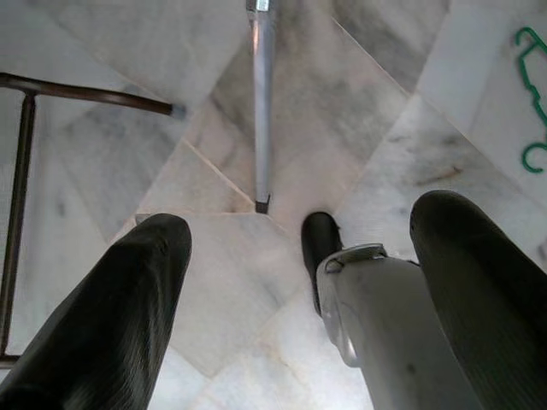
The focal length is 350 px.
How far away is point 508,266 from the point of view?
0.068m

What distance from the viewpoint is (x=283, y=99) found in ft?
2.063

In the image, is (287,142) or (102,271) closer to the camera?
(102,271)

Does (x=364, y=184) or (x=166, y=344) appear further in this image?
(x=364, y=184)

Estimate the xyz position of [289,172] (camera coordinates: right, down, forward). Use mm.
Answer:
(24, -58, 632)

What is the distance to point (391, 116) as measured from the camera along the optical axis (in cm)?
62.0

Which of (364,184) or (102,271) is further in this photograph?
(364,184)

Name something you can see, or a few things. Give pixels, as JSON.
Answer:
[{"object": "green hanger", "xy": [534, 95]}]

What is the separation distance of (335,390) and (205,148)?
0.512 m

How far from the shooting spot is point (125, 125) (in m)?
0.646

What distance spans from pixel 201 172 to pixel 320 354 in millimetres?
403

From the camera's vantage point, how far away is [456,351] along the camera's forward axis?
80 millimetres

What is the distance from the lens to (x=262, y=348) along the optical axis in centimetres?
64.5

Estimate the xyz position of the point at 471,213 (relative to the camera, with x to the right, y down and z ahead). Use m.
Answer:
(0.049, 0.002, 0.086)

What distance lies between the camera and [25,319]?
67.4cm

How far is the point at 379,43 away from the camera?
61.7cm

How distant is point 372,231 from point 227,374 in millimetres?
381

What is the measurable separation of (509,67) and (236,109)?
493 millimetres
